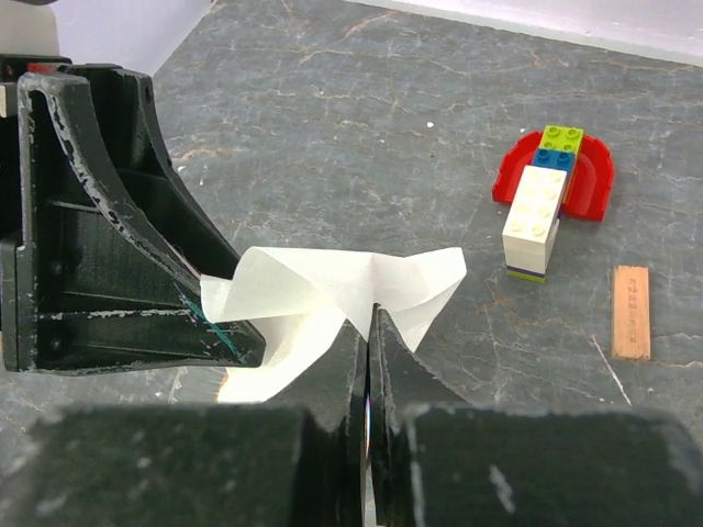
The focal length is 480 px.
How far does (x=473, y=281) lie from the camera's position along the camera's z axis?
42.2cm

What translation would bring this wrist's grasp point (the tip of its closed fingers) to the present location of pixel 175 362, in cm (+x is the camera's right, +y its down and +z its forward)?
(-7.5, 2.2, 3.9)

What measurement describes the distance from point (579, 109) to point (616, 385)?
271 mm

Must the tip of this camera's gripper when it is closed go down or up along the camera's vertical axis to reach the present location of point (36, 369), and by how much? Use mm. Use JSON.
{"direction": "down", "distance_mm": 19}

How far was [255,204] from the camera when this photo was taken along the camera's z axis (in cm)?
55.0

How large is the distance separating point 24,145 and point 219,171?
0.463 metres

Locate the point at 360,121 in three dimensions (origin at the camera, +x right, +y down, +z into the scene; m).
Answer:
(0.011, -0.165, 0.550)

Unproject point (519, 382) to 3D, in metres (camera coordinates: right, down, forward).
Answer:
(0.134, 0.096, 0.373)

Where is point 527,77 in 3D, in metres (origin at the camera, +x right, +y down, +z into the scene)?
(0.188, -0.199, 0.496)

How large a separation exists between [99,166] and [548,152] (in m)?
0.338

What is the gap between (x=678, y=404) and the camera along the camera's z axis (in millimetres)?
330

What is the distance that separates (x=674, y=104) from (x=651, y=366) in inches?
9.90

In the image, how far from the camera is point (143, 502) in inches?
1.20

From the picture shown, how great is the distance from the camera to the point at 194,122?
652mm

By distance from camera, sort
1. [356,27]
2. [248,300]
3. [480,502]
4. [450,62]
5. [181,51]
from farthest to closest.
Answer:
[181,51]
[356,27]
[450,62]
[248,300]
[480,502]

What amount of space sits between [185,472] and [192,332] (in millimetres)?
162

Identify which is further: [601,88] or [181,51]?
[181,51]

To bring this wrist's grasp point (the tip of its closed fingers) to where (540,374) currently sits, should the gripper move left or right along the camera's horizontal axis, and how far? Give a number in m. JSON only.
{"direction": "right", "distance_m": 0.145}

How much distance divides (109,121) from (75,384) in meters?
0.432

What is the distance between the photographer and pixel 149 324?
18.1 centimetres

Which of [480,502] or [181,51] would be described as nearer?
[480,502]

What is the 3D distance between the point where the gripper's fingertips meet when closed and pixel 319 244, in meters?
0.352

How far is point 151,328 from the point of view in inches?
7.17

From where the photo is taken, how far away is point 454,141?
0.493 meters

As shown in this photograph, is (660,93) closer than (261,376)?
No

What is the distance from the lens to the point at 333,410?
74 millimetres

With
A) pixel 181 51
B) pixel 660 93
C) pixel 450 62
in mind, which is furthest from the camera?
pixel 181 51
